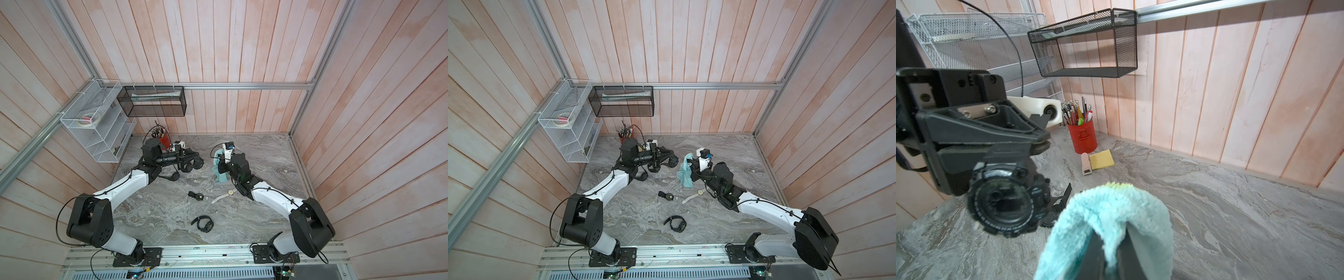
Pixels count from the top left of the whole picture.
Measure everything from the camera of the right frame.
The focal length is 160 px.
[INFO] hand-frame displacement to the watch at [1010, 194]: left by 7.4 cm, up by 0.8 cm, forward by 1.8 cm
